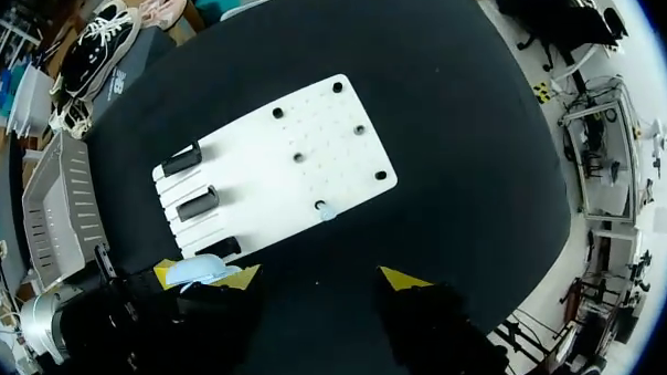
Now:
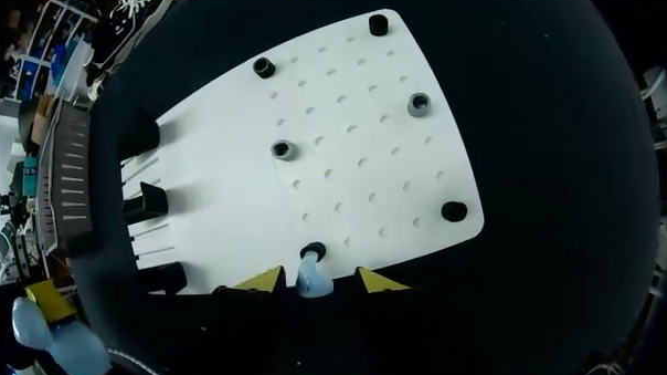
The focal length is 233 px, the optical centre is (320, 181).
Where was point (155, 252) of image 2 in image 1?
[205, 237]
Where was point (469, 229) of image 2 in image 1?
[390, 183]
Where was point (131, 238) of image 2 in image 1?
[174, 235]
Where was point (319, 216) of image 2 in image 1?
[318, 187]
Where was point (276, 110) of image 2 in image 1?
[287, 136]
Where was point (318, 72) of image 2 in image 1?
[307, 115]
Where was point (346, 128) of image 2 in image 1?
[326, 143]
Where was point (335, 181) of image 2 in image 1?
[323, 169]
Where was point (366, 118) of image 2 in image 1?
[334, 138]
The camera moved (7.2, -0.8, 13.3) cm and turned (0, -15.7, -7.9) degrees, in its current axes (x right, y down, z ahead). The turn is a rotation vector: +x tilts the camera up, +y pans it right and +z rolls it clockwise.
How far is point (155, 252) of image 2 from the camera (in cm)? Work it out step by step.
Match in image 1: (205, 237)
Lens distortion: too large to triangulate
Depth ≈ 16.9 cm
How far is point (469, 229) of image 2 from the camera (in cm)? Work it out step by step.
Match in image 1: (390, 183)
Lens distortion: too large to triangulate
Depth ≈ 11.0 cm
